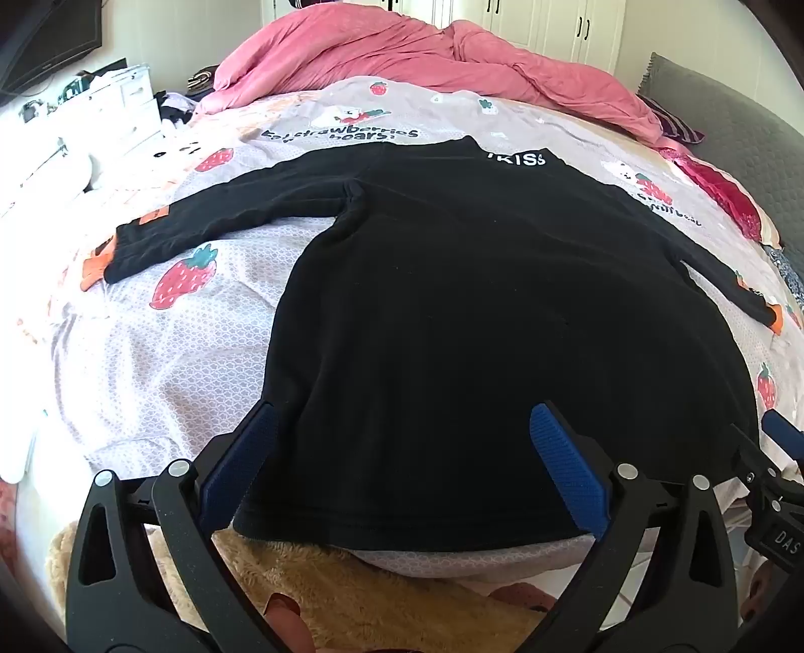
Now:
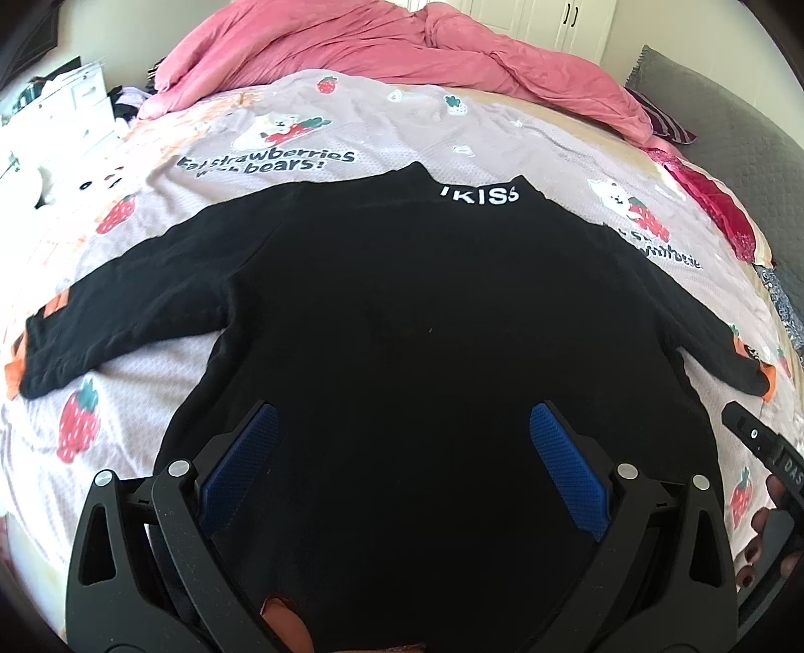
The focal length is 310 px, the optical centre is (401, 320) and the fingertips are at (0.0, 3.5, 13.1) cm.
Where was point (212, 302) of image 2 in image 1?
[334, 194]
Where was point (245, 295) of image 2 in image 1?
[364, 192]
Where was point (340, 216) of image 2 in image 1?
[419, 161]
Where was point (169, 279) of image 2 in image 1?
[287, 186]
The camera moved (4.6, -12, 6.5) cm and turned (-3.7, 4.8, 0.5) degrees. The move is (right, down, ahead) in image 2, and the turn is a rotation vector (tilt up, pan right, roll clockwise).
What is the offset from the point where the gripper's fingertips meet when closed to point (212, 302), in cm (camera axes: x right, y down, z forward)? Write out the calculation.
Same point in image 1: (334, 194)
Lens distortion: too large to triangulate
Estimated depth ~ 18.6 cm
Right of the camera ~ -13.1 cm
Down from the camera ~ -1.3 cm
Offset = (right, down, depth) - fingertips = (-13.1, -1.3, 18.6) - (0.0, 3.5, 13.1) = (-13.1, -4.8, 5.5) cm
If I closed now, would that point be between the fingertips? no
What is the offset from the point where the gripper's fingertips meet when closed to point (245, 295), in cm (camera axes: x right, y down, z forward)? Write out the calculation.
Same point in image 1: (364, 192)
Lens distortion: too large to triangulate
Estimated depth ~ 18.8 cm
Right of the camera ~ -10.4 cm
Down from the camera ~ -1.7 cm
Offset = (right, down, depth) - fingertips = (-10.4, -1.7, 18.8) - (0.0, 3.5, 13.1) = (-10.4, -5.2, 5.7) cm
If I closed now, would that point be between the fingertips? no
